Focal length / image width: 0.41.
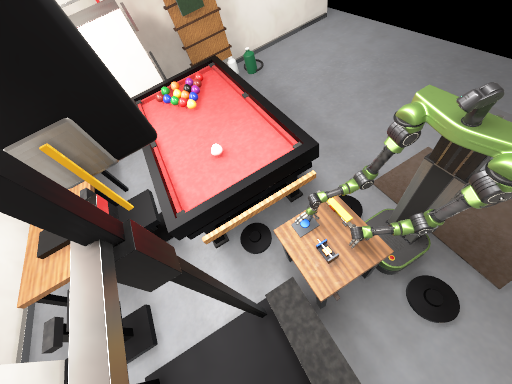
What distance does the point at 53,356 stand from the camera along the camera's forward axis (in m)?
2.333

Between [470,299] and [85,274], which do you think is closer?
[85,274]

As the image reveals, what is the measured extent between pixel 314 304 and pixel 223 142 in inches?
70.99

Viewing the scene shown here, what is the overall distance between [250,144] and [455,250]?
212.3cm

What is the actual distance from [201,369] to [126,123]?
2.194 metres

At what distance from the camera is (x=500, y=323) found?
170.0cm

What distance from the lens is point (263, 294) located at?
2197mm

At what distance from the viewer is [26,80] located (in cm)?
44.6

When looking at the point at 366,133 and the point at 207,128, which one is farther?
the point at 366,133

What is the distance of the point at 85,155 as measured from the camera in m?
0.590

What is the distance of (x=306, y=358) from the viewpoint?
5.085 feet

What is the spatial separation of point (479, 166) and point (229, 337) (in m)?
2.187

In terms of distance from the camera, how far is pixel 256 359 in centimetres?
188.2

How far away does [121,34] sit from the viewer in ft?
9.073

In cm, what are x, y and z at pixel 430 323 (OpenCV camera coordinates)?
(141.1, 106.4, 179.2)

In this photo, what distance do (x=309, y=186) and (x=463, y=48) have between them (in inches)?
137.84

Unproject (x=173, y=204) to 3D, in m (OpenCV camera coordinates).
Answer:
(-0.727, 0.110, 1.952)

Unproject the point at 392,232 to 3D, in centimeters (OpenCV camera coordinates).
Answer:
(79.9, 23.7, 129.8)

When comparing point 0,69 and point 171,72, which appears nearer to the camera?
point 0,69

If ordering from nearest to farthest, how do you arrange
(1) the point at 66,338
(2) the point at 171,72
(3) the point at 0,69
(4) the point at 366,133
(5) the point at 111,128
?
(3) the point at 0,69 < (5) the point at 111,128 < (1) the point at 66,338 < (4) the point at 366,133 < (2) the point at 171,72

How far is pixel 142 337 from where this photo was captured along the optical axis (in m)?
2.158

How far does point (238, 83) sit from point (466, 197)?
2436 millimetres

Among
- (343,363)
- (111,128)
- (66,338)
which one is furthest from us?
(66,338)
